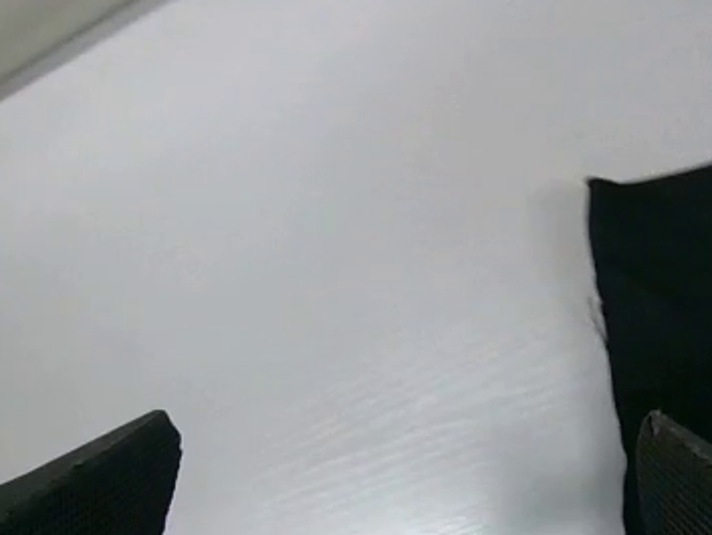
Would point (x=341, y=75) be farther from the viewpoint than point (x=620, y=503)? (Y/N)
Y
Point (x=636, y=404) is how far from the camera, in cm?
31
What's the depth to point (x=388, y=71), in cm?
40
Please determine how far apart point (x=47, y=322) and point (x=200, y=215) are. Give it in cm.
10
